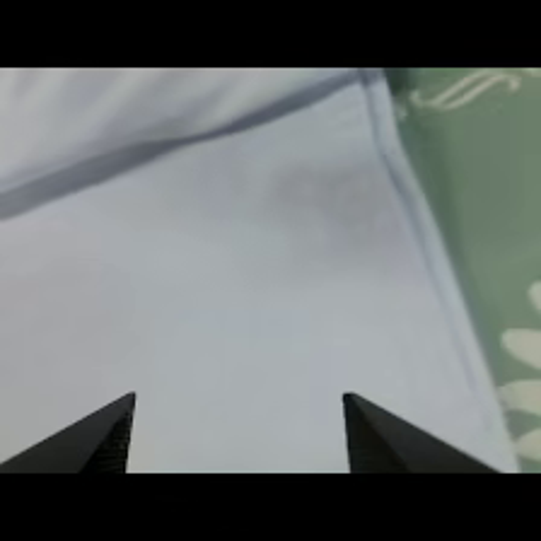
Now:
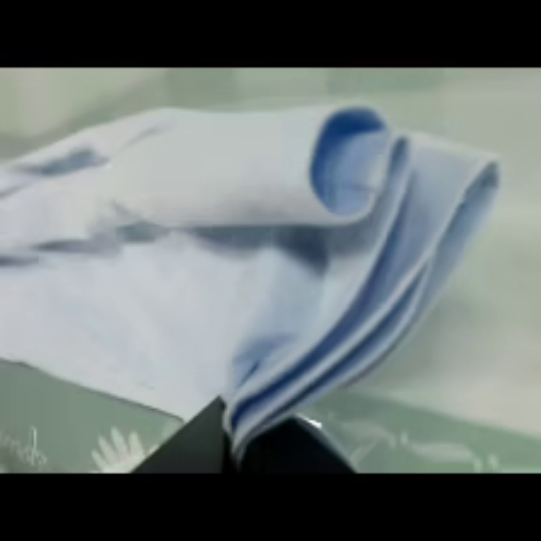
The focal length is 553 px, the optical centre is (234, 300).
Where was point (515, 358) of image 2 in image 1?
out of view
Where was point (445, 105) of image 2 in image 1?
out of view
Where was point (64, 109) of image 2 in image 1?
out of view
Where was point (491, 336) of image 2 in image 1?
out of view
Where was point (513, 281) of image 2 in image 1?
out of view
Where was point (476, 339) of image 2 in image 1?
out of view
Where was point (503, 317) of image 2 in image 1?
out of view
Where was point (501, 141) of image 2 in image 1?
out of view
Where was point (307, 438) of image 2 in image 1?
on the gripper
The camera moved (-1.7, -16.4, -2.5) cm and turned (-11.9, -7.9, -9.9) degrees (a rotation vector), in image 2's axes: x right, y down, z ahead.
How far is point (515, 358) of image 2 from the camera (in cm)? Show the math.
In image 1: out of view, so can't triangulate
Depth ≈ 19.4 cm
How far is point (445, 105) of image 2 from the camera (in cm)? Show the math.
In image 1: out of view, so can't triangulate
Depth ≈ 18.1 cm
